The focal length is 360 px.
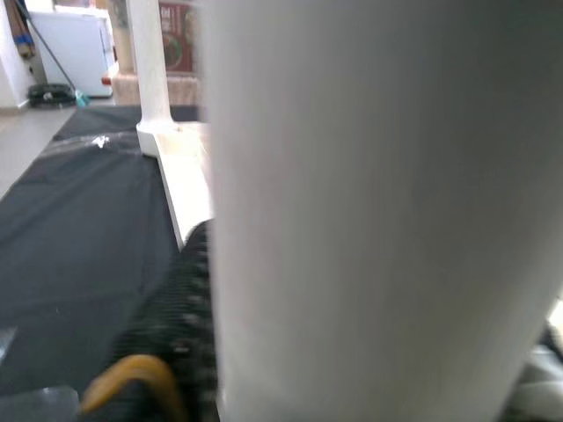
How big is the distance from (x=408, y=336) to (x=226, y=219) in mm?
37

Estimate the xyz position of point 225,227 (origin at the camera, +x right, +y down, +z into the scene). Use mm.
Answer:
(-10, 3, 63)

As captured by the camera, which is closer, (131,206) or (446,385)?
(446,385)

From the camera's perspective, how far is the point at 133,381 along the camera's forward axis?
61mm

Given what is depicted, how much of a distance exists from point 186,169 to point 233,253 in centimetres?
35.3

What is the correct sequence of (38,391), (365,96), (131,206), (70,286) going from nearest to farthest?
1. (365,96)
2. (38,391)
3. (70,286)
4. (131,206)

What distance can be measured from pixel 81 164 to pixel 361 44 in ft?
1.44

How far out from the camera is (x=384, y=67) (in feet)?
0.15

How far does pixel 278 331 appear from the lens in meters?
0.06

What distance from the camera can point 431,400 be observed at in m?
0.07

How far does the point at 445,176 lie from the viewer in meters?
0.05

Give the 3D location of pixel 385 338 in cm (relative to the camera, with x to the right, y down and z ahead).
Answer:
(1.8, 2.2, 6.1)

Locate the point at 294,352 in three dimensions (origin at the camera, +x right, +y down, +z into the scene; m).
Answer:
(0.002, 0.026, 0.065)

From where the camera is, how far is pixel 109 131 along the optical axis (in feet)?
1.67

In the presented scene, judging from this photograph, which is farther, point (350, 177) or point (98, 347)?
point (98, 347)

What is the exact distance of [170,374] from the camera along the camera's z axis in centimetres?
6.5

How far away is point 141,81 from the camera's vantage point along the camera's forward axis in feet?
1.35

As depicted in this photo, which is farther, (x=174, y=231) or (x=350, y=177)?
(x=174, y=231)

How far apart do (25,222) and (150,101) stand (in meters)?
0.20

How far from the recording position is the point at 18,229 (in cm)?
29.2

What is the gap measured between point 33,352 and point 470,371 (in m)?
0.22

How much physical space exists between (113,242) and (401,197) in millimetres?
278

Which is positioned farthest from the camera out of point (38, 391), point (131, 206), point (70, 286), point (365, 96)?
point (131, 206)
